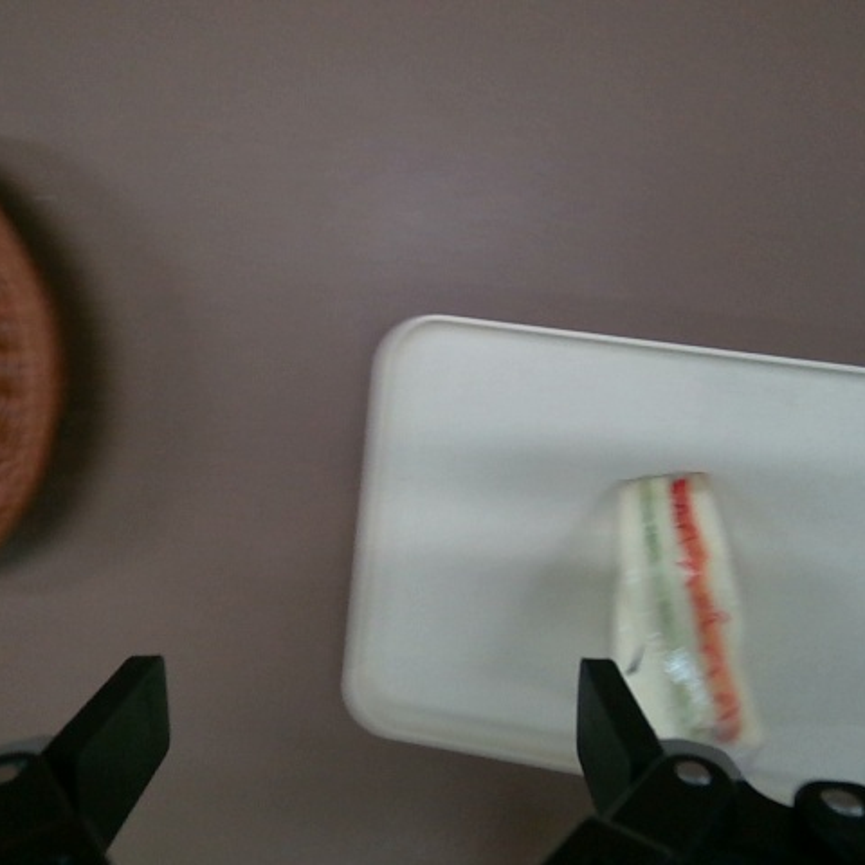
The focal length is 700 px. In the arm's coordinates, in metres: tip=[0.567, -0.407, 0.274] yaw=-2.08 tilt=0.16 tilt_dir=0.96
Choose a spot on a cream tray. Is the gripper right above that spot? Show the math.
Cream tray: pixel (498, 469)
Spot straight below the gripper: (474, 465)
Error right in the image ≈ 0.015 m
Error up in the image ≈ -0.002 m
Image right, in the arm's axes = (cos(yaw), sin(yaw)) = (cos(-2.08), sin(-2.08)) = (-0.487, -0.873)
Image up, in the arm's axes = (-sin(yaw), cos(yaw)) = (0.873, -0.487)
Move = error right × image right + error up × image up = 0.015 × (-0.487, -0.873) + (-0.002) × (0.873, -0.487) = (-0.009, -0.012) m
New position = tip + move = (0.567, -0.407) + (-0.009, -0.012) = (0.558, -0.419) m
Distance to move = √((-0.009)² + (-0.012)²) = 0.015 m
Lined up (within 0.02 m)? 0.015 < 0.02, so yes
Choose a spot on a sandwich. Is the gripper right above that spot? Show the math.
Sandwich: pixel (682, 604)
Spot straight below the gripper: (474, 465)
Error right in the image ≈ 0.114 m
Error up in the image ≈ -0.067 m
Image right, in the arm's axes = (cos(yaw), sin(yaw)) = (cos(-2.08), sin(-2.08)) = (-0.487, -0.873)
Image up, in the arm's axes = (-sin(yaw), cos(yaw)) = (0.873, -0.487)
Move = error right × image right + error up × image up = 0.114 × (-0.487, -0.873) + (-0.067) × (0.873, -0.487) = (-0.114, -0.067) m
New position = tip + move = (0.567, -0.407) + (-0.114, -0.067) = (0.453, -0.474) m
Distance to move = √((-0.114)² + (-0.067)²) = 0.132 m
Lined up (within 0.02 m)? 0.132 ≥ 0.02, so no
